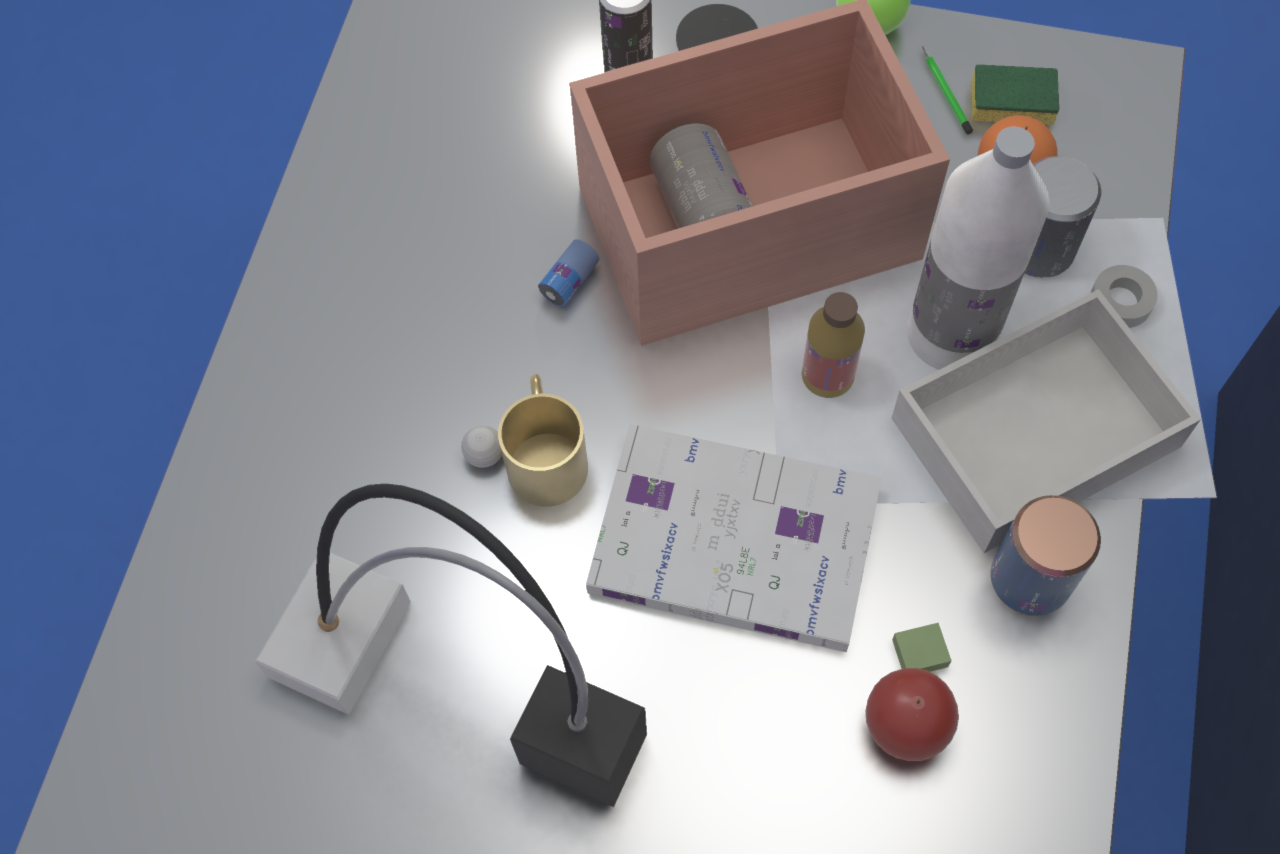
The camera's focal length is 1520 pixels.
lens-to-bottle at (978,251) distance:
1.29 m
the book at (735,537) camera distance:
1.38 m
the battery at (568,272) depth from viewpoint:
1.50 m
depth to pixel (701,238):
1.36 m
